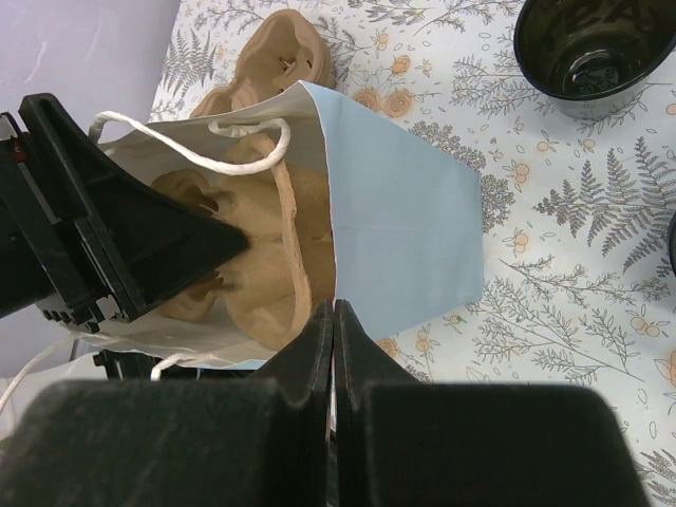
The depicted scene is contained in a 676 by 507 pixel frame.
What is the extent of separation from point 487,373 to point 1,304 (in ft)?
1.148

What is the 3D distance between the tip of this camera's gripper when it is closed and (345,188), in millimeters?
57

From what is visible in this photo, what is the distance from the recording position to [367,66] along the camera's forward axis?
1.445ft

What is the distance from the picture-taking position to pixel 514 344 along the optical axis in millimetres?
359

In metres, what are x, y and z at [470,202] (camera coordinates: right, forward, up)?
(0.109, 0.342, 0.046)

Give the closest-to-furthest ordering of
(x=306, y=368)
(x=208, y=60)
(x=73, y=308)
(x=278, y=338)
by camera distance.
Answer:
(x=306, y=368) → (x=73, y=308) → (x=278, y=338) → (x=208, y=60)

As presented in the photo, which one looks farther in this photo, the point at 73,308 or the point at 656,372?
the point at 656,372

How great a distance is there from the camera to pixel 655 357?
1.004 feet

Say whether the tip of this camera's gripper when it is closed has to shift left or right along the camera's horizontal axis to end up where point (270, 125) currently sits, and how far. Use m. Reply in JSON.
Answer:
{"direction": "left", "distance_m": 0.030}

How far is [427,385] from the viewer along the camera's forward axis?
0.110ft

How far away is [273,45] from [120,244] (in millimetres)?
346

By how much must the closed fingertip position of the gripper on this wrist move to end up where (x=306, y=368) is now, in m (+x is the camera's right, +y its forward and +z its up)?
(-0.005, -0.063, -0.004)

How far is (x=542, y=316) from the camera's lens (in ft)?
1.139

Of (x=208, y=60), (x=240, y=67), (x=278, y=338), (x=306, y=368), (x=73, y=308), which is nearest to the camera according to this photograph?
(x=306, y=368)

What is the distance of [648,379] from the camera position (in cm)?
30.8

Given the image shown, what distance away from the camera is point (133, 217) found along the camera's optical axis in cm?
19.8

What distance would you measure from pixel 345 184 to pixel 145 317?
6.02 inches

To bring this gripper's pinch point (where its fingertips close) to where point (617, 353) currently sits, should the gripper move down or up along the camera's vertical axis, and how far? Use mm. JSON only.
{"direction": "down", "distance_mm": 55}

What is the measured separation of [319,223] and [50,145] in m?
0.118

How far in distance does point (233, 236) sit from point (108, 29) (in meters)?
0.545

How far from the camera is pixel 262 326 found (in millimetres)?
229

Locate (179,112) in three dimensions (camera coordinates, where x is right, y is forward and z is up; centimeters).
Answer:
(-23.7, 61.3, 21.7)

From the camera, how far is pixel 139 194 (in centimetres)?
20.0

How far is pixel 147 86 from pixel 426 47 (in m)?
0.476

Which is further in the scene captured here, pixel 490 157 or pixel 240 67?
pixel 240 67

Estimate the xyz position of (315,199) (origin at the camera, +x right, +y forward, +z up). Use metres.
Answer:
(-0.011, 0.205, 0.029)

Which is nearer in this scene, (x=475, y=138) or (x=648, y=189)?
(x=648, y=189)
